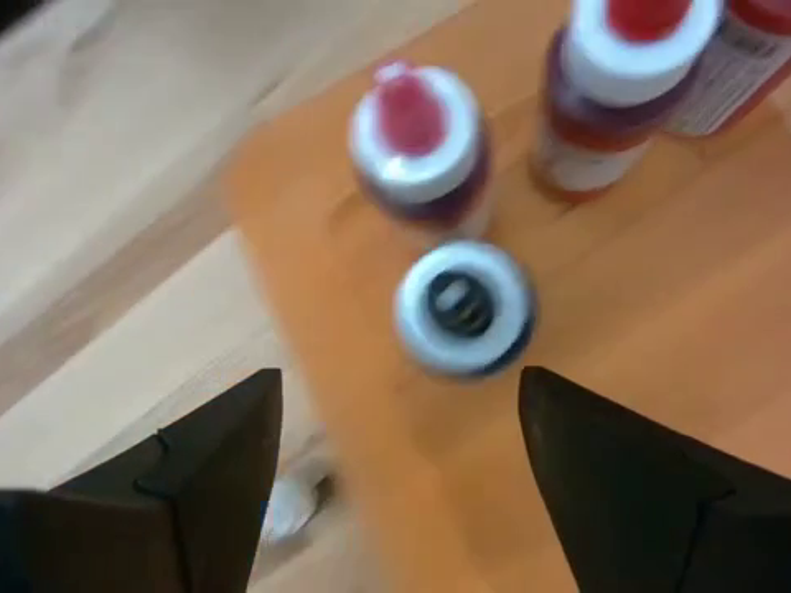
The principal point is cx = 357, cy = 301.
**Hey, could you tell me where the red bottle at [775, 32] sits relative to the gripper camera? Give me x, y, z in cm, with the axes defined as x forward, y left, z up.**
(12.5, -9.9, 6.4)

